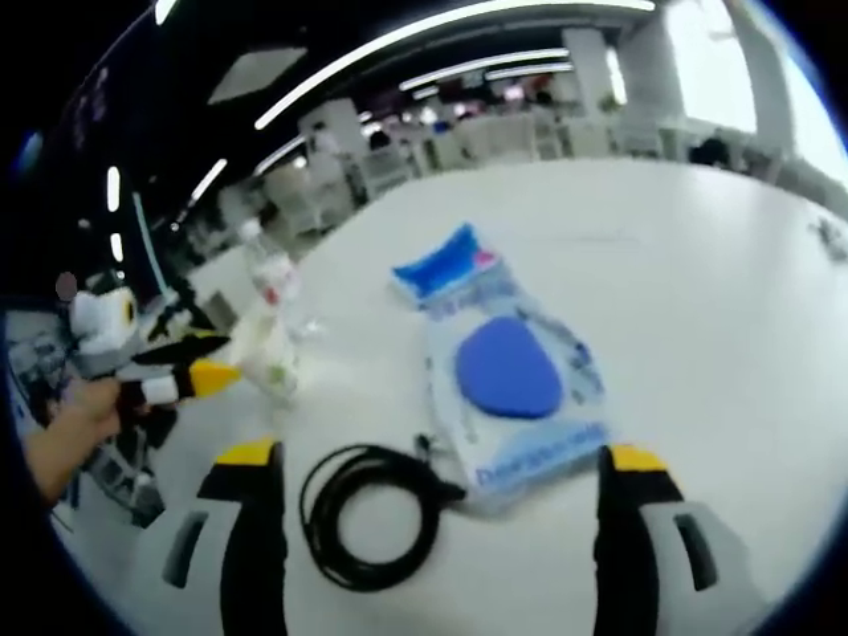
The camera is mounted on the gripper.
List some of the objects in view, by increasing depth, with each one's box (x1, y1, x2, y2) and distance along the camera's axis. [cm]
- blue white plastic package: [394, 225, 610, 505], 19.3 cm
- black coiled cable: [299, 444, 465, 592], 19.7 cm
- blue oval object: [456, 317, 564, 419], 21.7 cm
- white paper cup: [228, 311, 298, 401], 22.9 cm
- clear plastic bottle: [238, 219, 317, 339], 31.0 cm
- white office chair: [359, 146, 412, 200], 253.8 cm

